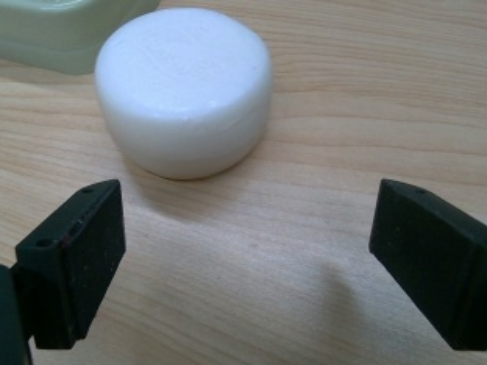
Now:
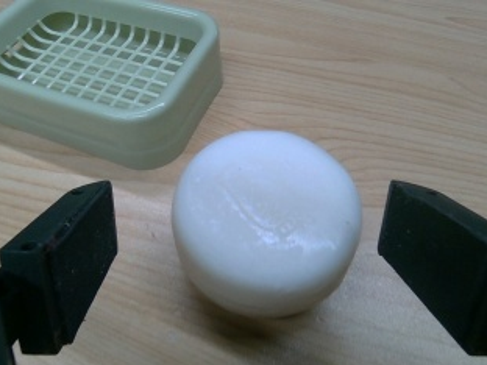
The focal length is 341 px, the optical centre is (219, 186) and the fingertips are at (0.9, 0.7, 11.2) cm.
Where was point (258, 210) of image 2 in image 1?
[171, 64]
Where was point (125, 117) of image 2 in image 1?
[55, 8]
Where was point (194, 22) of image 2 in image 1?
out of view
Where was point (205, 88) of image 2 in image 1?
out of view
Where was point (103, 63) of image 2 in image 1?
out of view
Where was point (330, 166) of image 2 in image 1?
[241, 29]
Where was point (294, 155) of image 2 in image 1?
[208, 22]
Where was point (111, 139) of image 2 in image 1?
[44, 39]
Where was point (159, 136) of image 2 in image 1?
[92, 32]
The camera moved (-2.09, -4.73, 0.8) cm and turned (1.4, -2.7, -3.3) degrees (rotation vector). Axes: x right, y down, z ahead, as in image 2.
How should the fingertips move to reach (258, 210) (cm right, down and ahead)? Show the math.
Same point in image 1: (171, 64)
Lens distortion: small
Corrected for the turn = (171, 64) rotated by (-1.4, 2.7, 3.3) degrees = (194, 72)
Disparity in y = 72 − 210 = -138 px
Pixels from centre = 72 − 186 = -114 px
Depth = (focal length × move down − pixels from centre × move ahead) / disparity = (341 × (-4.73) − (-114) × 0.8) / (-138) = (-1612.93 − (-91.2)) / (-138) = -1521.73 / (-138) = 11.0 cm
Right of the camera = (x − centre x) × depth / focal length = (258 − 219) × 11.0 / 341 = 1.3 cm
Down from the camera = (y − centre y) × depth / focal length = (210 − 186) × 11.0 / 341 = 0.8 cm
Offset = (right, down, depth) − fingertips = (1.3, 0.8, 11.0) − (0.9, 0.7, 11.2) = (0.4, 0.1, -0.2) cm
Is that point where the fingertips would close? yes
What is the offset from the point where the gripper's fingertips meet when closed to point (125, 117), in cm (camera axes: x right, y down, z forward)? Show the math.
Same point in image 1: (55, 8)
Lens distortion: small
Corrected for the turn = (55, 8) rotated by (-1.4, 2.7, 3.3) degrees = (86, 14)
Disparity in y = 14 − 117 = -103 px
Pixels from centre = 14 − 186 = -172 px
Depth = (focal length × move down − pixels from centre × move ahead) / disparity = (341 × (-4.73) − (-172) × 0.8) / (-103) = (-1612.93 − (-137.6)) / (-103) = -1475.33 / (-103) = 14.3 cm
Right of the camera = (x − centre x) × depth / focal length = (125 − 219) × 14.3 / 341 = -3.9 cm
Down from the camera = (y − centre y) × depth / focal length = (117 − 186) × 14.3 / 341 = -2.9 cm
Offset = (right, down, depth) − fingertips = (-3.9, -2.9, 14.3) − (0.9, 0.7, 11.2) = (-4.8, -3.6, 3.1) cm
Is that point where the fingertips would close? no
